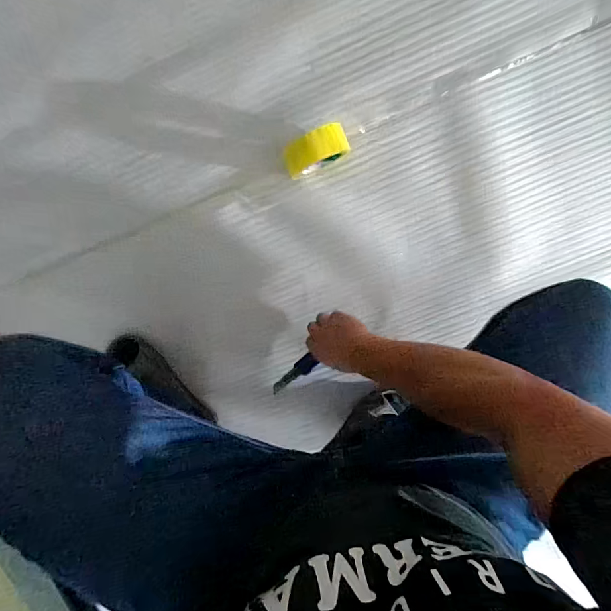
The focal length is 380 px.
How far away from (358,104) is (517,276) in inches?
17.19

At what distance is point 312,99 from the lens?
0.660 metres

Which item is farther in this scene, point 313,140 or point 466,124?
point 466,124

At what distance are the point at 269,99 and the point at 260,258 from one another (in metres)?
0.274

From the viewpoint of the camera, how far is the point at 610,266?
745 mm

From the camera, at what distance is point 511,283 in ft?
2.441

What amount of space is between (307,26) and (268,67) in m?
0.089

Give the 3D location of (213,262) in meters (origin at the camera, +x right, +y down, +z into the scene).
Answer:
(-0.174, -0.082, 0.719)

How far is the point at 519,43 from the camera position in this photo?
2.173ft

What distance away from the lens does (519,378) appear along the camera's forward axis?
370mm

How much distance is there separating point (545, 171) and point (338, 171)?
1.280 ft

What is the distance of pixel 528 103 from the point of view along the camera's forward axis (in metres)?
0.695

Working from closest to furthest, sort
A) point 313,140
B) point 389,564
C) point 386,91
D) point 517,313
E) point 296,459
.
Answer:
point 389,564
point 296,459
point 517,313
point 313,140
point 386,91

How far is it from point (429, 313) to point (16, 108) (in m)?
0.893

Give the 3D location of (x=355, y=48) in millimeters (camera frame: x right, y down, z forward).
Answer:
(84, -433, 643)

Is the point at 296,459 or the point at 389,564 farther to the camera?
the point at 296,459

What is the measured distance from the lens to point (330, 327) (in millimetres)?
636

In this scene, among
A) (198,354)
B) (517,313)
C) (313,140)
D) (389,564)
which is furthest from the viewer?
(198,354)

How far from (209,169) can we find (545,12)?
63.8 centimetres

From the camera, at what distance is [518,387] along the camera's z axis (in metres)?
0.365

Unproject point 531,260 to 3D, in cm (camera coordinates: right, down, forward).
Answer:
(42.9, -8.5, 72.7)

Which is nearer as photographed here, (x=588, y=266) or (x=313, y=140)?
(x=313, y=140)

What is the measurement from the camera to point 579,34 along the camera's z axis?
0.636 meters
